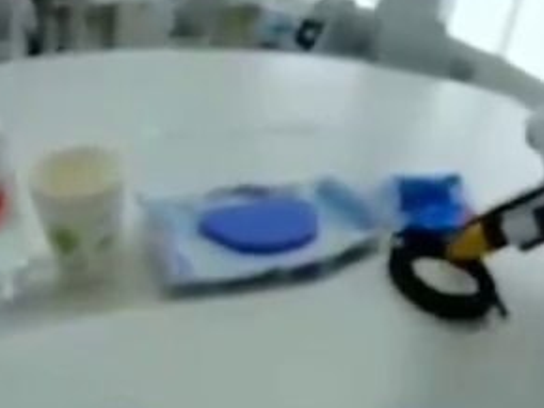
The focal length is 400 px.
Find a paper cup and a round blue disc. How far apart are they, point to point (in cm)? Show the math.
Paper cup: at (76, 185), depth ≈ 22.7 cm
Round blue disc: at (268, 226), depth ≈ 33.0 cm
Difference in the image plane ≈ 12.2 cm
Depth difference = 33.0 - 22.7 = 10.3 cm
Distance = √(difference in the image plane² + depth difference²) = √(12.2² + 10.3²) = 16.0 cm
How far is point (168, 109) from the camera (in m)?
0.546
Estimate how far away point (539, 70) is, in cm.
182.7
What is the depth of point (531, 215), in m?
0.270
